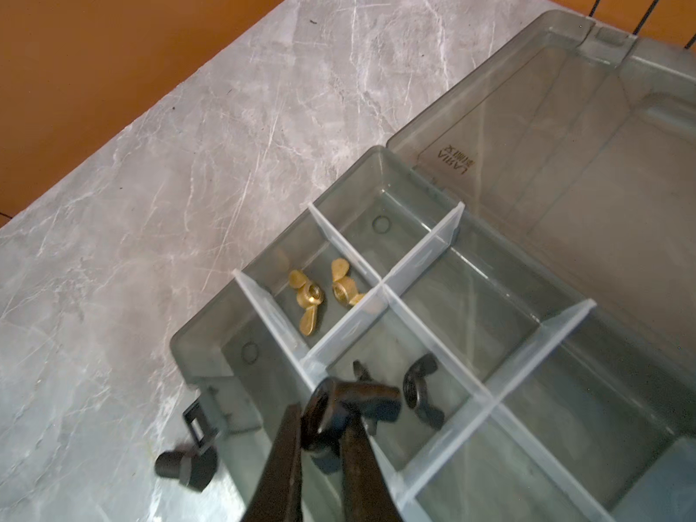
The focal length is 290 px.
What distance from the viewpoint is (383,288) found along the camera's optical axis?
16.8 centimetres

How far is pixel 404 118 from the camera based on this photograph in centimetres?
27.3

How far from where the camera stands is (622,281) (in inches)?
7.80

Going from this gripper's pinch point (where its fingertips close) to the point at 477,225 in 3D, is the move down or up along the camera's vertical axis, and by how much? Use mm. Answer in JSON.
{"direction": "up", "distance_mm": 68}

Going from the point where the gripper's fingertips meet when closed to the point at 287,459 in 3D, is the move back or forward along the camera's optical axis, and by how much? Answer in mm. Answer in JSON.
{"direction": "back", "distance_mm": 25}

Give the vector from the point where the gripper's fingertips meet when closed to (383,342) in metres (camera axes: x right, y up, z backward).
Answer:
(0.033, -0.005, -0.113)

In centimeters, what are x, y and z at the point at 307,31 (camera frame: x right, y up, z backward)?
(-5.0, 26.1, -34.5)

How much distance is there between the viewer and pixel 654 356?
0.144 meters

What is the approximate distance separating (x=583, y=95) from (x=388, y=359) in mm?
246

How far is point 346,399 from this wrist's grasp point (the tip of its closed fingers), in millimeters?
17

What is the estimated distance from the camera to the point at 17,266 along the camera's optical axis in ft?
1.035

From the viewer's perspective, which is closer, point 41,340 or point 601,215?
point 601,215

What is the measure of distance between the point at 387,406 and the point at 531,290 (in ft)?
0.421

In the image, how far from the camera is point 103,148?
35.5 centimetres

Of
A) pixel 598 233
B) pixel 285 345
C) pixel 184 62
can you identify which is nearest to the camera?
pixel 285 345

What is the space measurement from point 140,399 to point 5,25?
15.53 inches

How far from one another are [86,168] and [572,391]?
1.736 ft

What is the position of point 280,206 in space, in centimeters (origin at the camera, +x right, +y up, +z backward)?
(-6.4, 4.8, -26.8)

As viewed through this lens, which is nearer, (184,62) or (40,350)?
(40,350)

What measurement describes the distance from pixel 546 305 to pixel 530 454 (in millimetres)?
78

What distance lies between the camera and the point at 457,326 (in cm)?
20.4

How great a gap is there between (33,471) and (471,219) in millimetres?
391

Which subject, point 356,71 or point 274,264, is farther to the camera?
point 356,71

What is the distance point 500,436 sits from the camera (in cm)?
18.0

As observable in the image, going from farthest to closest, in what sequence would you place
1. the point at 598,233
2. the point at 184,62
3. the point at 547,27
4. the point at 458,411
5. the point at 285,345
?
the point at 184,62 > the point at 547,27 > the point at 598,233 > the point at 458,411 > the point at 285,345

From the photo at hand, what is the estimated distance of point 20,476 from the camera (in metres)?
0.230

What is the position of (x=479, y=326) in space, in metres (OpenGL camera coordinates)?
(0.085, -0.040, -0.202)
